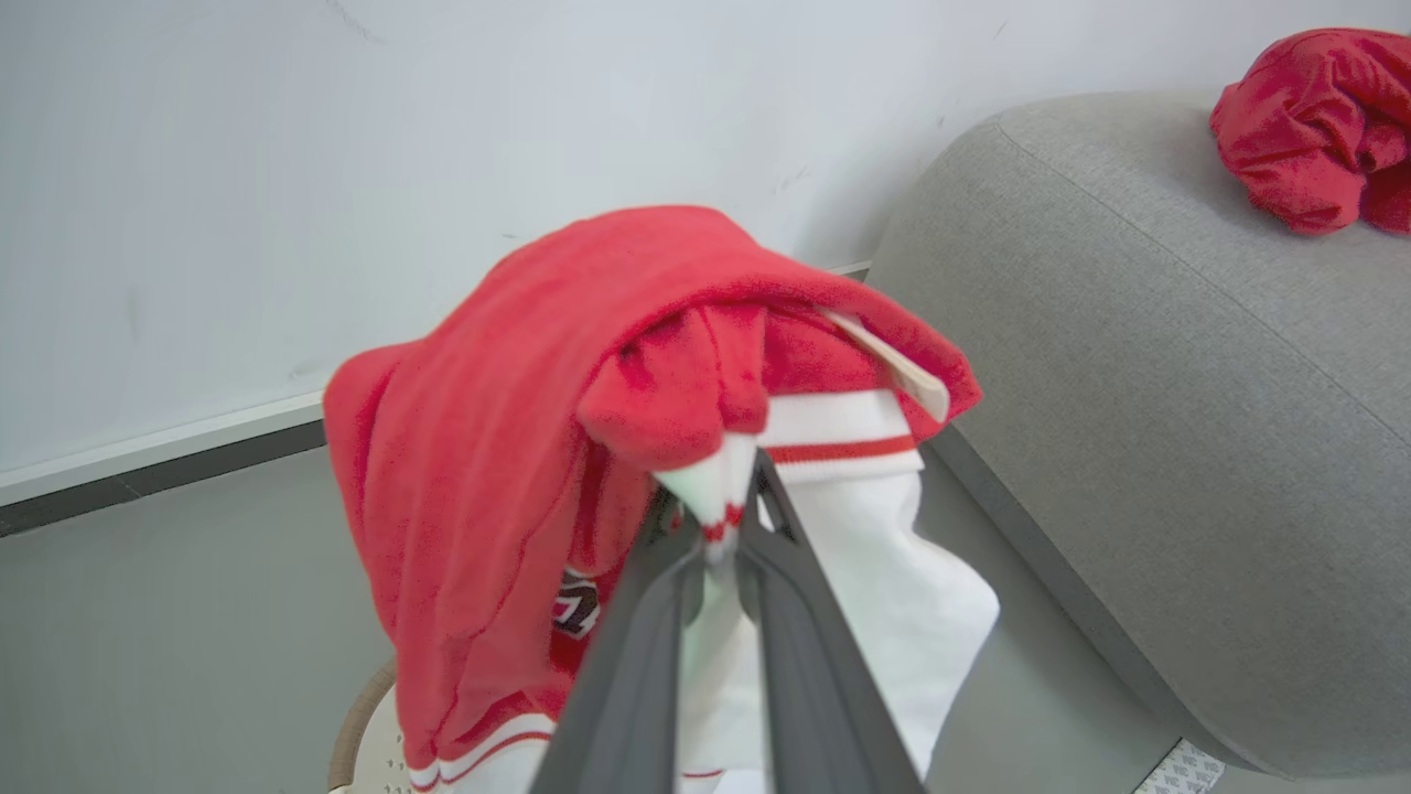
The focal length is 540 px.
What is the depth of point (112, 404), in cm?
41.2
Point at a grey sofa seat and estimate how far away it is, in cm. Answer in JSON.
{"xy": [1156, 387], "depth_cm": 35.9}
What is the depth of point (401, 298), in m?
0.467
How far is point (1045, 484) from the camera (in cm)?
45.1
